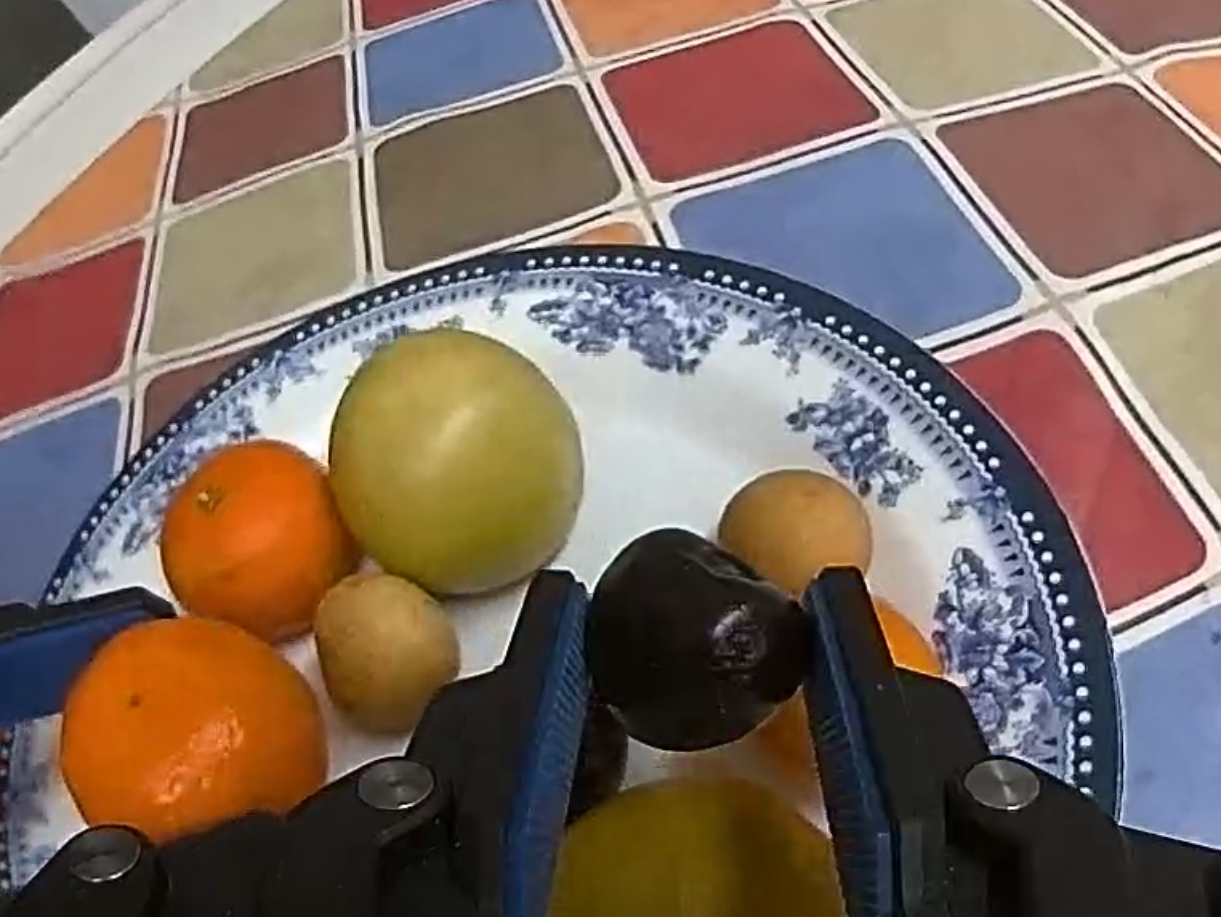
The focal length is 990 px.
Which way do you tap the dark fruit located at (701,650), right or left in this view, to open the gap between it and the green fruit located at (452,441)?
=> right
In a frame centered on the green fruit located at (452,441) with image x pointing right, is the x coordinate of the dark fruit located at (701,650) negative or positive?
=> positive
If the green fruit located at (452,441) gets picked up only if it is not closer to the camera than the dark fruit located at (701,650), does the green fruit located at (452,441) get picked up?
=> yes
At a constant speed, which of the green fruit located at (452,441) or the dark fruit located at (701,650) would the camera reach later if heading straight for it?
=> the green fruit
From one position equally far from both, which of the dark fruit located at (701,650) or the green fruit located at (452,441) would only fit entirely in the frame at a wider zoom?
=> the green fruit
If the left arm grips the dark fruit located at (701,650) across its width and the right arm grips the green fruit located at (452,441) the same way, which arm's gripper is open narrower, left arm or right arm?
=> left arm
